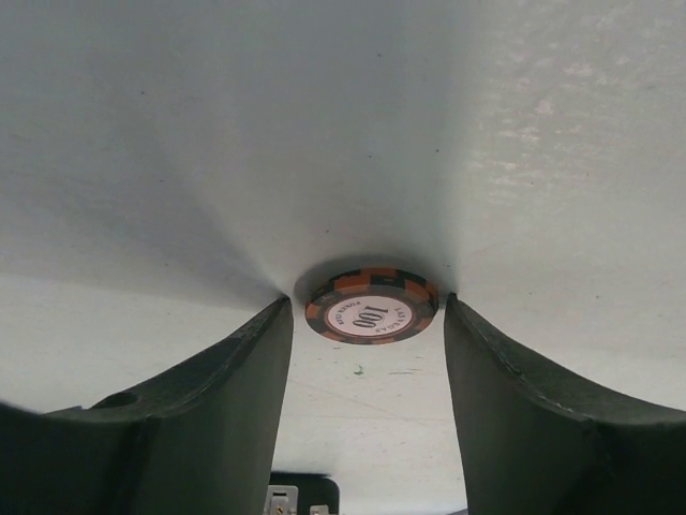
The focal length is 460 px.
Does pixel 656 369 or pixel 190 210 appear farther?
pixel 656 369

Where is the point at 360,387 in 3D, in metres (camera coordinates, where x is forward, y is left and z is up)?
(0.214, -0.008, -0.060)

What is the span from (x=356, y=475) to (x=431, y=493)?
138 millimetres

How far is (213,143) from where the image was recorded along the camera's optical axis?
96mm

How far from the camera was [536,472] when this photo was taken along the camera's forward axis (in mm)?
67

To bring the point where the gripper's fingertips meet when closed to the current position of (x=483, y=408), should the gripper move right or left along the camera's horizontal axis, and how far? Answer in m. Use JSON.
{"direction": "right", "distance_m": 0.022}

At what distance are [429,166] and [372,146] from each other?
0.014m

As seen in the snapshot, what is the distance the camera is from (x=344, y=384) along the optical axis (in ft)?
0.690

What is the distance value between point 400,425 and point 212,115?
0.224m

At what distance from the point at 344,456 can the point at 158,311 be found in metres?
0.225

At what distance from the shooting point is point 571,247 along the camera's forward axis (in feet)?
0.406

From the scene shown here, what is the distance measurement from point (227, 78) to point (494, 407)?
0.261ft

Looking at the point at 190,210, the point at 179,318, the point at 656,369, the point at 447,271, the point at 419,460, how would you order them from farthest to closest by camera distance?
the point at 419,460 > the point at 656,369 > the point at 179,318 > the point at 447,271 > the point at 190,210

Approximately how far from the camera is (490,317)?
15.7 centimetres

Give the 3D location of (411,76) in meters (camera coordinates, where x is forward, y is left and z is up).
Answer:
(0.082, -0.012, 0.032)

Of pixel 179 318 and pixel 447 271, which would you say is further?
pixel 179 318

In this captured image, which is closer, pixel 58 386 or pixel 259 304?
pixel 259 304

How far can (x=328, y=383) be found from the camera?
0.690 ft

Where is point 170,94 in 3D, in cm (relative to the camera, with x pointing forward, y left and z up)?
(8.6, 3.1, 3.0)

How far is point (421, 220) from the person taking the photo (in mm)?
115

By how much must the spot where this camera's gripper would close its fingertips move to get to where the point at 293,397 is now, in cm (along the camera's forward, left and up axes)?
(7.5, 3.2, -5.1)

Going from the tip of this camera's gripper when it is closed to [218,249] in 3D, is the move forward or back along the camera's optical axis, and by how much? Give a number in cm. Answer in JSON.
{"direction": "back", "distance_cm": 2.4}

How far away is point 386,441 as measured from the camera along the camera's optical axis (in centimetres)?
29.8

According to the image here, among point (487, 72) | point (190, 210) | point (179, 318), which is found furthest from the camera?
point (179, 318)

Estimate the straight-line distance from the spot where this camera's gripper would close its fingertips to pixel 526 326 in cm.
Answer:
6.1

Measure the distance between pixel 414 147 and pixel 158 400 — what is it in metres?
0.067

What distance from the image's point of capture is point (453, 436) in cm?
28.9
